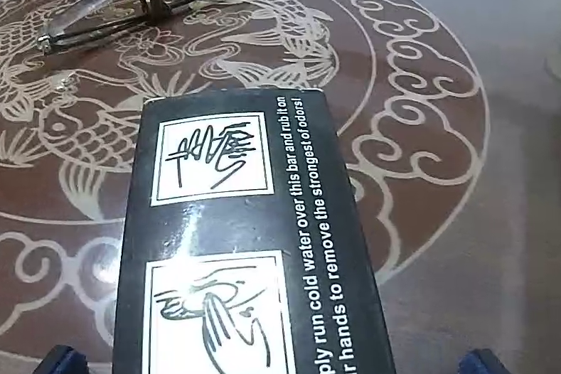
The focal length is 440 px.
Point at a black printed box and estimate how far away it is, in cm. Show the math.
Pixel: (255, 278)
Opposite edges: (119, 282), (372, 272)
Apparent size = √((372 - 119)² + (282 - 272)²) = 253 px
Physical size ≈ 5.8 cm
Distance from the camera = focal length · physical size / apparent size = 440 · 5.8 / 253 = 10.1 cm
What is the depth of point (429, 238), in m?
0.136
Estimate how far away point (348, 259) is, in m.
0.100
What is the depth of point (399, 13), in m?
0.229
